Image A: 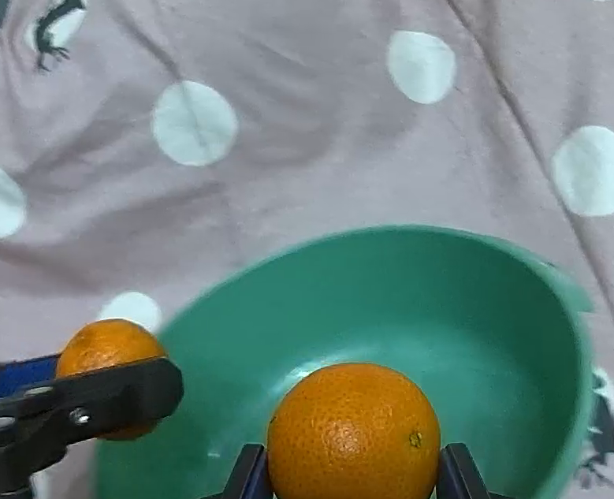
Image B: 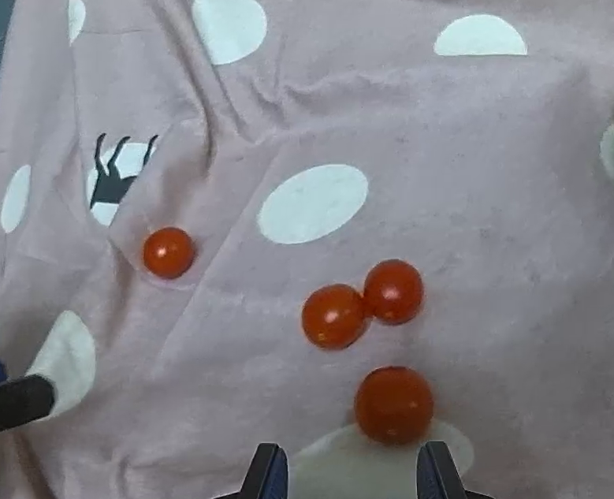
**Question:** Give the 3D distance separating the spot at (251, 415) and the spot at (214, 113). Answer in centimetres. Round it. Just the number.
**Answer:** 25

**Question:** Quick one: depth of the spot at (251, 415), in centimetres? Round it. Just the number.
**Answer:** 19

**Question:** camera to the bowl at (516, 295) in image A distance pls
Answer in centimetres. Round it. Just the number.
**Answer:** 20

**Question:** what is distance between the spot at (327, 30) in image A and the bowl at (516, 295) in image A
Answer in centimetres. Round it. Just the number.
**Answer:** 27

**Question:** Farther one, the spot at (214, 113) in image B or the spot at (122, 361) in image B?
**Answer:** spot at (214, 113) in image B

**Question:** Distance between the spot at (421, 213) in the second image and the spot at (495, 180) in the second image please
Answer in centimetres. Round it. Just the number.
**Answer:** 4

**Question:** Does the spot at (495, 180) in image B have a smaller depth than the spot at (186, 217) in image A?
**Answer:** Yes

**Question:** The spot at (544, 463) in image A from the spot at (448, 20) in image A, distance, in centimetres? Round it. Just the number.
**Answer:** 36

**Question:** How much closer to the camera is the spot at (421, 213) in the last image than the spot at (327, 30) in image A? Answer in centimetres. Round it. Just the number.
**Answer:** 12

